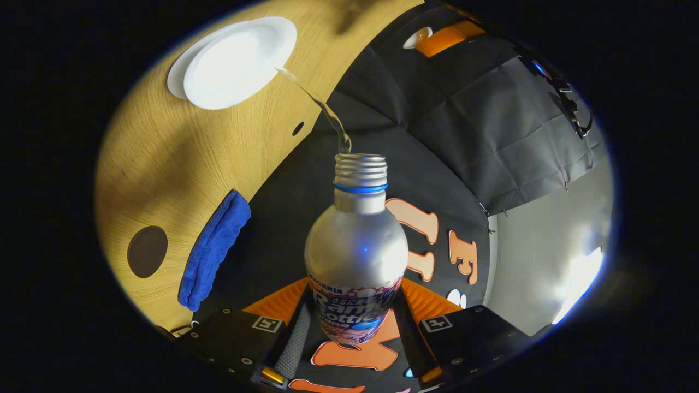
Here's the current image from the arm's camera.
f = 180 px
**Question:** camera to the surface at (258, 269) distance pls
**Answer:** 0.376 m

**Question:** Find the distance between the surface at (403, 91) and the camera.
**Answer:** 0.564 m

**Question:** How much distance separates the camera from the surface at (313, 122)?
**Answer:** 0.563 m

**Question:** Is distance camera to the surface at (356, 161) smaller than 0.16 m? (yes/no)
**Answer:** Yes

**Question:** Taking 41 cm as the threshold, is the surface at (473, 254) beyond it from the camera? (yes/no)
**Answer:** Yes

